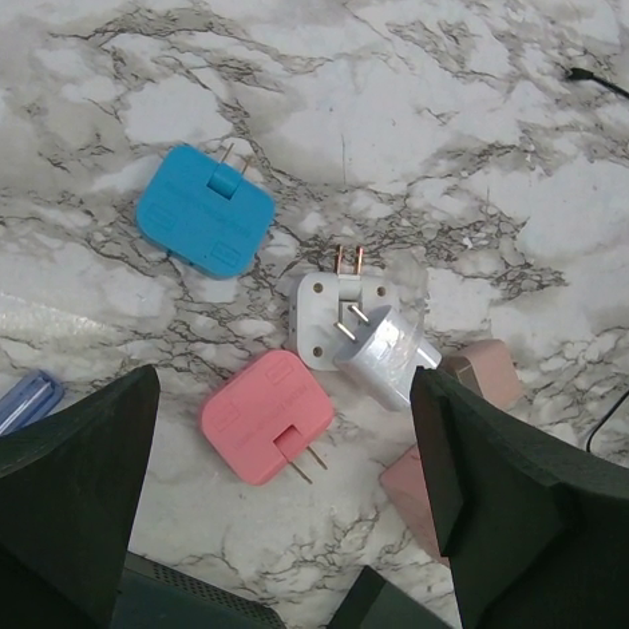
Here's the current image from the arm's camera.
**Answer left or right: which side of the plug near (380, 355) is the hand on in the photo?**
Left.

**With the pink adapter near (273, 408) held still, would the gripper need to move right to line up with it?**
No.

